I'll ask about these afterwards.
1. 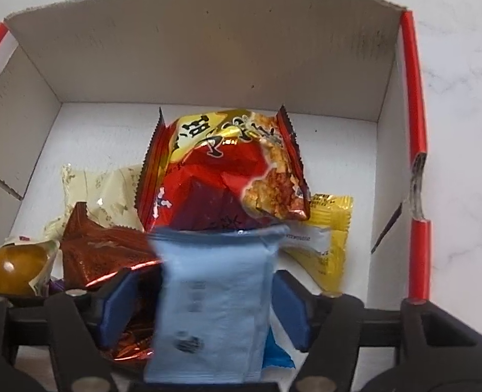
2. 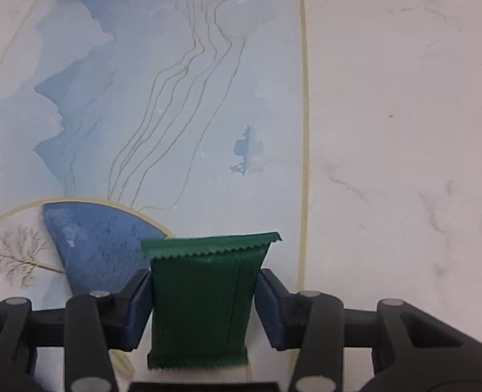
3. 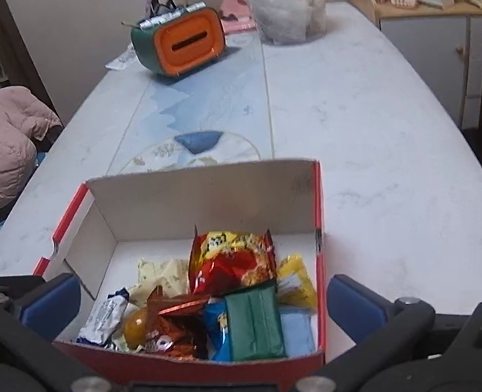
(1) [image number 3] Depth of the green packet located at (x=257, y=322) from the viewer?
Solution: About 12.7 inches
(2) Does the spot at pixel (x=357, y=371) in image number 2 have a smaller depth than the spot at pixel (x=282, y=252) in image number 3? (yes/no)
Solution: Yes
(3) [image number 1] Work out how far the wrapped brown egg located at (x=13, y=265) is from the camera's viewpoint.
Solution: About 6.7 inches
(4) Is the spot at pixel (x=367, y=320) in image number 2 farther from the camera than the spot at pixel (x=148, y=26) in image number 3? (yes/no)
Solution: No
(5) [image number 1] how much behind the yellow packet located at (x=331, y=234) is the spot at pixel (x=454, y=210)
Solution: About 1.4 inches
